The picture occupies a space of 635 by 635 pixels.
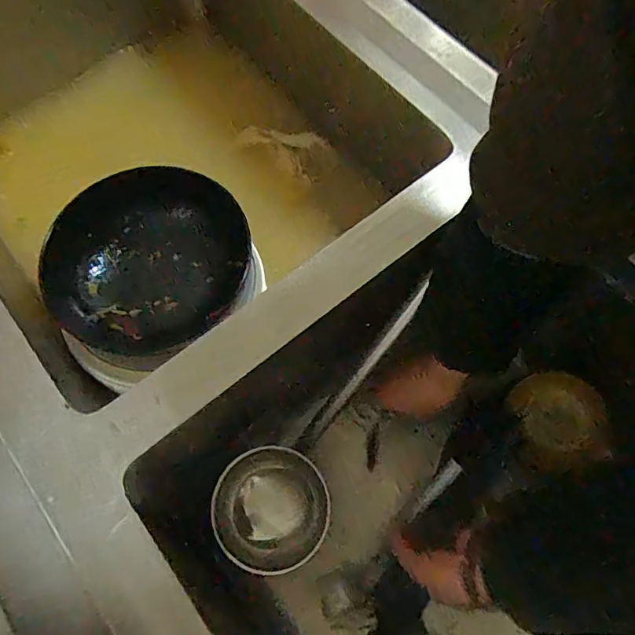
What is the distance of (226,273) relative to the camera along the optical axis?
22.43 inches

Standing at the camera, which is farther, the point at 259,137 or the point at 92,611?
the point at 259,137

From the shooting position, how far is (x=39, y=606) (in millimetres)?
327

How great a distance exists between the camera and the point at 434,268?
18.09 inches

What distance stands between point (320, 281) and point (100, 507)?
0.24m

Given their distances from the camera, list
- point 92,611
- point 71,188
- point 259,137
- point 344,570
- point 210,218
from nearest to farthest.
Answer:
point 92,611
point 344,570
point 210,218
point 259,137
point 71,188

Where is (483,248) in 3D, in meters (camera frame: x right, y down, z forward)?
(0.146, -0.060, 0.440)

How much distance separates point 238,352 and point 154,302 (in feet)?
0.66

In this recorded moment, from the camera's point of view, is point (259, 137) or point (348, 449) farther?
point (259, 137)

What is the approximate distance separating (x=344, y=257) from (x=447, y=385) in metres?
0.17

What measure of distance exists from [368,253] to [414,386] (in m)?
0.15

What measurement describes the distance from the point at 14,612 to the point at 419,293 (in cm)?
39.0

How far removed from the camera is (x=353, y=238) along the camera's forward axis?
45.1cm

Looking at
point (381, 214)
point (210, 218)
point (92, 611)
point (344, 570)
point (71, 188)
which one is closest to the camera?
point (92, 611)

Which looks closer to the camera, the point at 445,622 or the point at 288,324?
the point at 288,324

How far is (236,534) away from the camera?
486 millimetres

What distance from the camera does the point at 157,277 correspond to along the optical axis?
0.57 meters

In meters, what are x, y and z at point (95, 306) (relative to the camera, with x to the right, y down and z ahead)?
(-0.241, -0.012, 0.546)

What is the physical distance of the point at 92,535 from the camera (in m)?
0.36

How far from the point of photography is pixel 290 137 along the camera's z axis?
2.301 feet

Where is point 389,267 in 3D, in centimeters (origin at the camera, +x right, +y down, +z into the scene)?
(6.4, -4.4, 44.6)

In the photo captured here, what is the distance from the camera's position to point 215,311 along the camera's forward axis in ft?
1.86

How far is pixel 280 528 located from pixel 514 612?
0.22 metres
